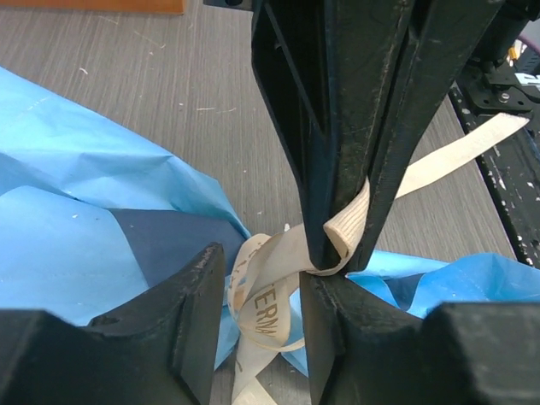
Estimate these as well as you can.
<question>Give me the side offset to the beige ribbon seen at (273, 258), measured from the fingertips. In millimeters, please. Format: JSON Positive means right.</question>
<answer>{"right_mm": 5}</answer>
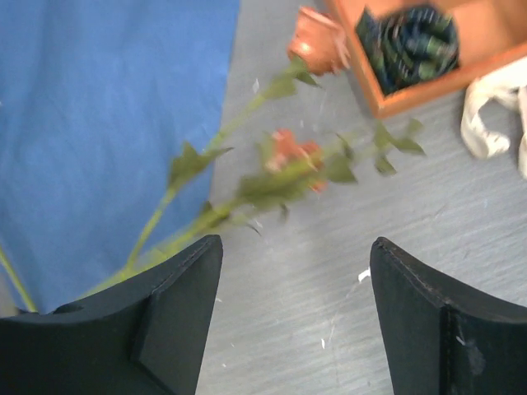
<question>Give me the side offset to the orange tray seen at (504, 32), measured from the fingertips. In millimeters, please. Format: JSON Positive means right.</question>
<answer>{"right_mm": 225}</answer>
